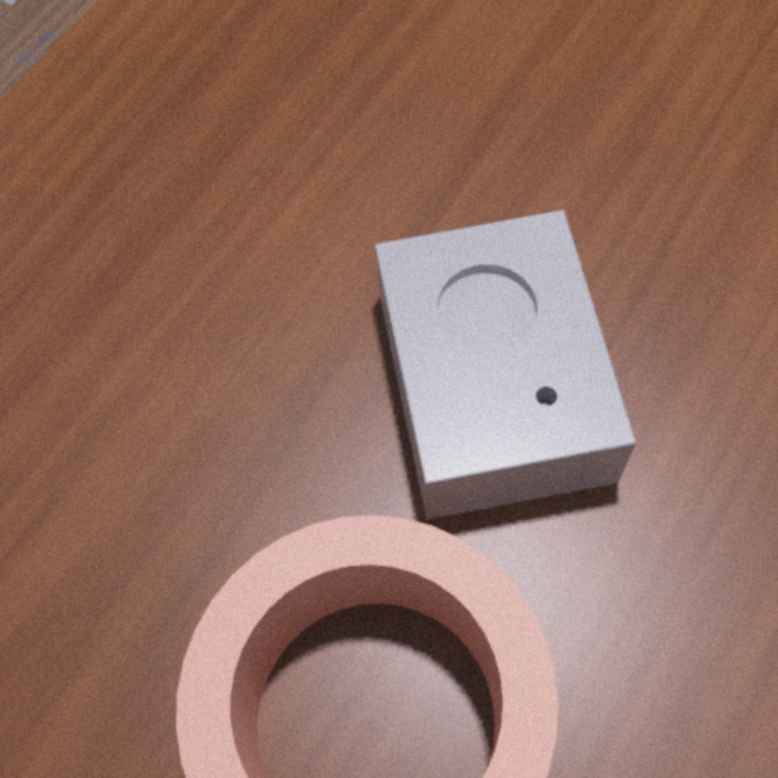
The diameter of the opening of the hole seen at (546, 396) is 7 mm.
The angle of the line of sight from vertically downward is 25 degrees.
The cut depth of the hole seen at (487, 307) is 5 mm.
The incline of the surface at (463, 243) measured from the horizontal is 0 degrees.
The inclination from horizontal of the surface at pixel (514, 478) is 90 degrees.
